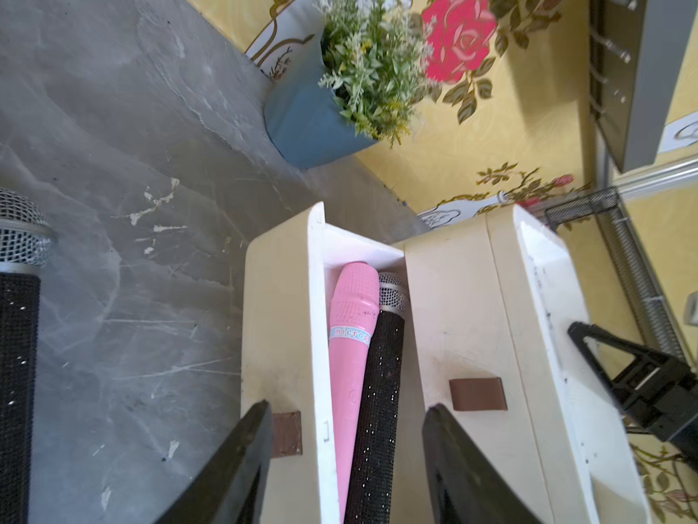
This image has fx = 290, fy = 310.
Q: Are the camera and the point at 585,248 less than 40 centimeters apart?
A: No.
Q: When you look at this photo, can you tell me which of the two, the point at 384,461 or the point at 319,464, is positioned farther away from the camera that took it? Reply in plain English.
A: For the point at 384,461 versus the point at 319,464, the deeper object is the point at 384,461.
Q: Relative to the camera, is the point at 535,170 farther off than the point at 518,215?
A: Yes.
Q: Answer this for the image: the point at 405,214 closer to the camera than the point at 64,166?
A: No.
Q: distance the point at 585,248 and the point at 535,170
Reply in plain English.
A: The distance from the point at 585,248 to the point at 535,170 is 21.9 centimeters.
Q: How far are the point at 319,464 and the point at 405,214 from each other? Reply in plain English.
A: Measured point to point, the point at 319,464 and the point at 405,214 are 61.0 centimeters apart.
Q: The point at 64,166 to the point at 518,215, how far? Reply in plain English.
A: The Euclidean distance from the point at 64,166 to the point at 518,215 measures 35.4 centimeters.
